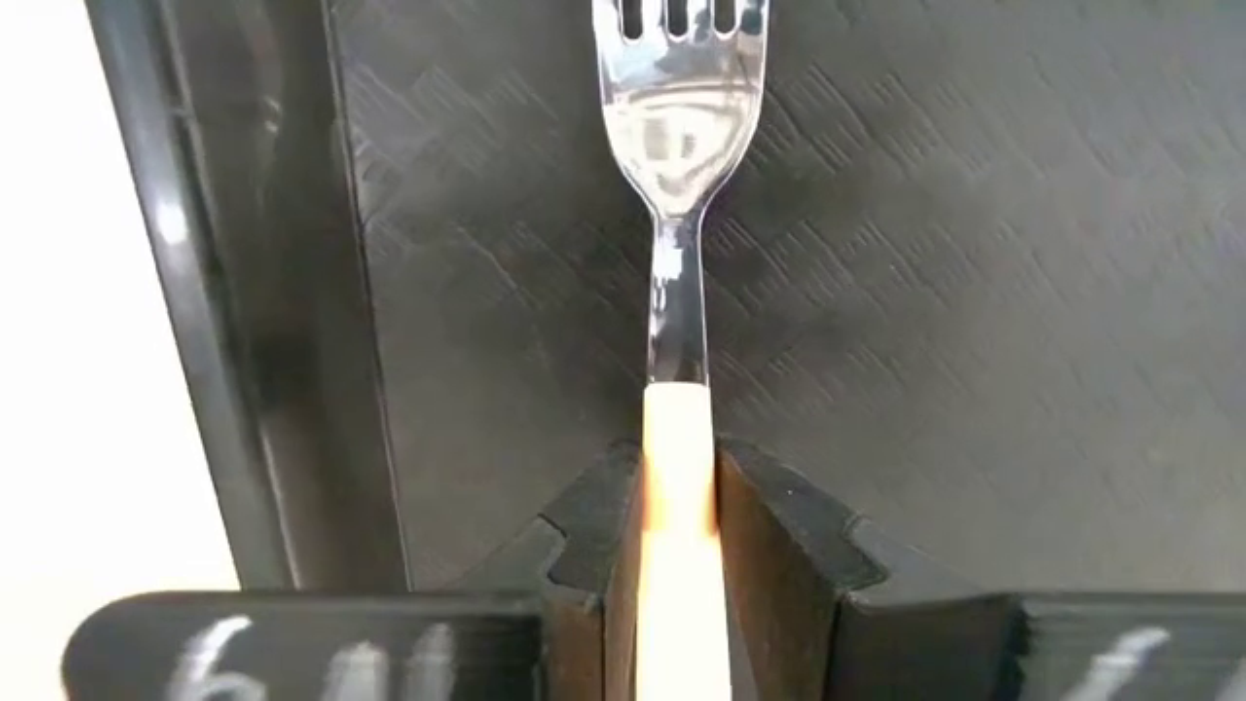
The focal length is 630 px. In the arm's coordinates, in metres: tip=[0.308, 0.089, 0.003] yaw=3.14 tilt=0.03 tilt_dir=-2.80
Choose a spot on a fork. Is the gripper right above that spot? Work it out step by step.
Fork: at (680, 117)
Spot straight below the gripper: (686, 466)
Gap right in the picture ≈ -0.003 m
Gap up in the picture ≈ 0.057 m
Picture right, in the arm's axes = (cos(yaw), sin(yaw)) = (cos(3.14), sin(3.14)) = (-1.000, 0.002)
Picture up, in the arm's axes = (-sin(yaw), cos(yaw)) = (-0.002, -1.000)
Move = gap right × picture right + gap up × picture up = -0.003 × (-1.000, 0.002) + 0.057 × (-0.002, -1.000) = (0.003, -0.057) m
New position = tip + move = (0.308, 0.089) + (0.003, -0.057) = (0.311, 0.032) m
Length of the move = √(0.003² + (-0.057)²) = 0.057 m
Lined up (within 0.02 m)? 0.057 ≥ 0.02, so no
